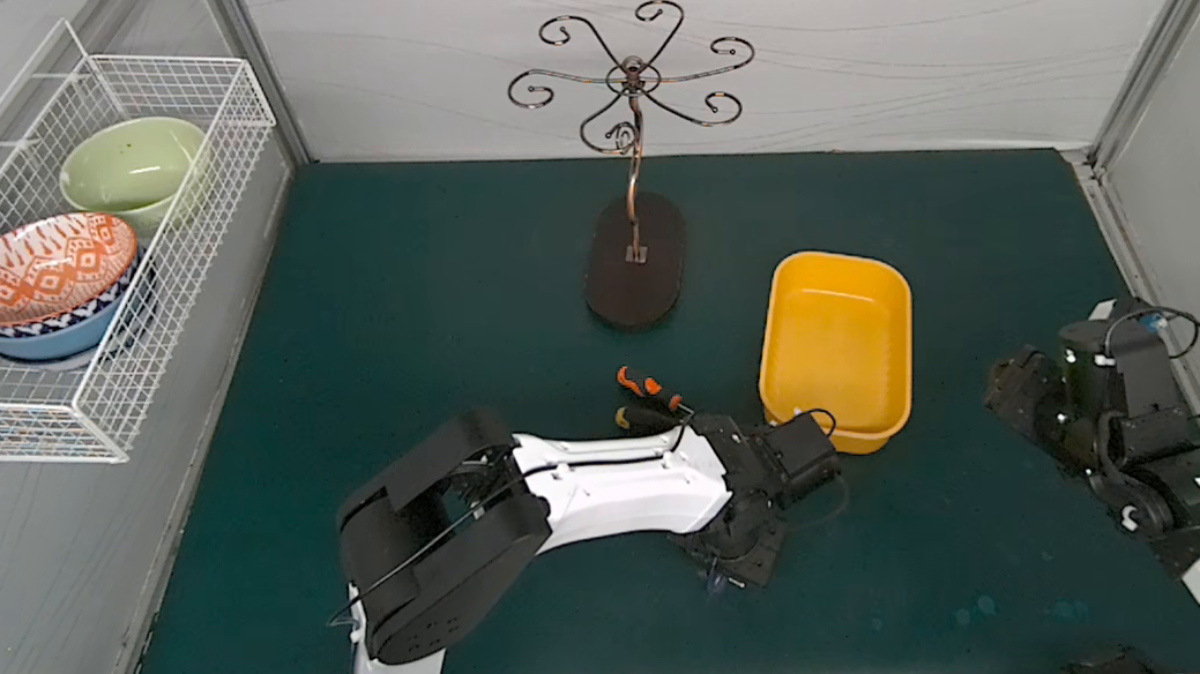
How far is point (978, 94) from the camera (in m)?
1.21
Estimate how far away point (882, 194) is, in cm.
120.1
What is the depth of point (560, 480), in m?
0.51
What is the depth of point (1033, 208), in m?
1.20
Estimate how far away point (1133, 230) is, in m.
1.22
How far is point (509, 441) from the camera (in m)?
0.51
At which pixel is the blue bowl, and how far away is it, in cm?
(77, 332), 58.1 cm
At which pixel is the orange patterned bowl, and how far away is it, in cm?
(71, 260), 65.7 cm
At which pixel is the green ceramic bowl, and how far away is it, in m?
(135, 167), 0.750 m
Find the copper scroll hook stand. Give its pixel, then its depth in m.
(615, 126), 0.798 m
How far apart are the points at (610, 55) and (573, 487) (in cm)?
51.5
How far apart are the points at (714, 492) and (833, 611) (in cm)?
33.4
